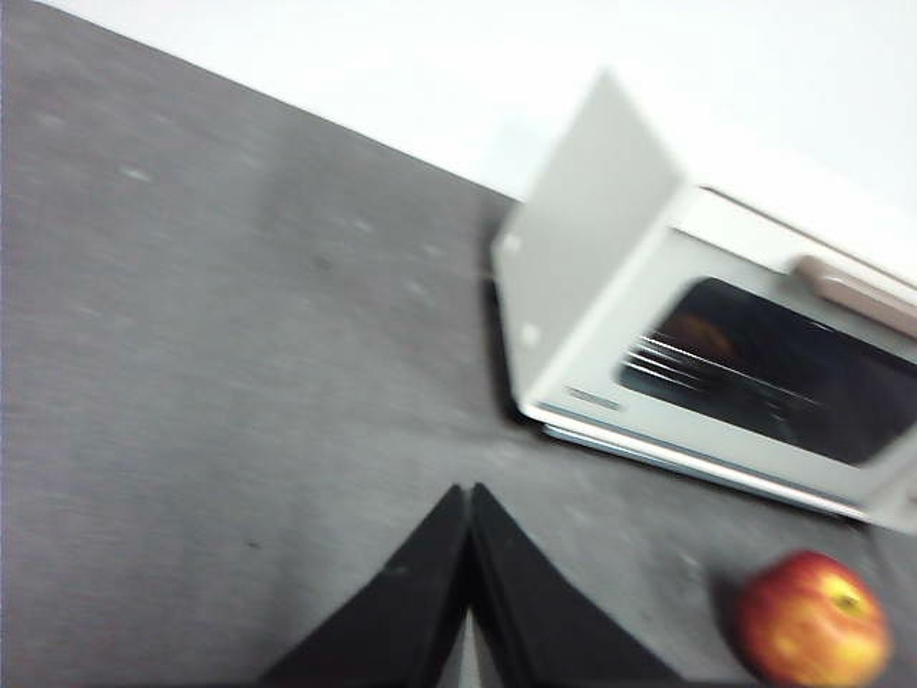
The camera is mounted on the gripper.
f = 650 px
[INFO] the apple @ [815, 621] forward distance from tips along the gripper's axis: 0.17 meters
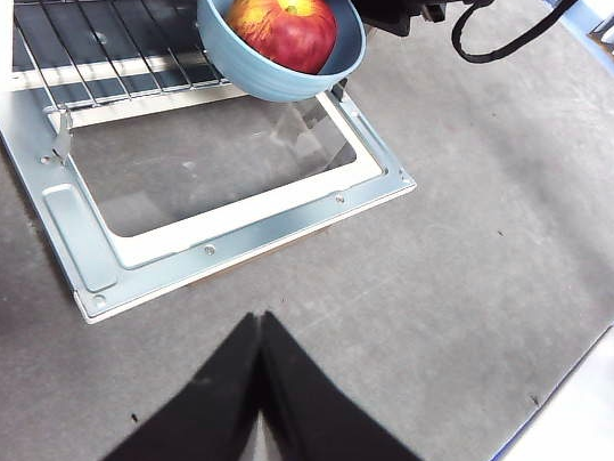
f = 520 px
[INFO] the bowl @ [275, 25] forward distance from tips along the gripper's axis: 0.25 meters
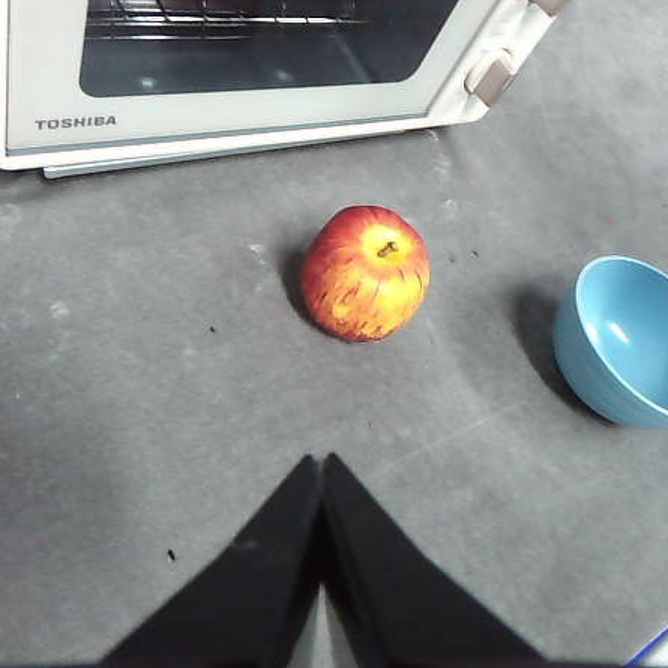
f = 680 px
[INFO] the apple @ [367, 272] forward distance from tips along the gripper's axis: 0.25 meters
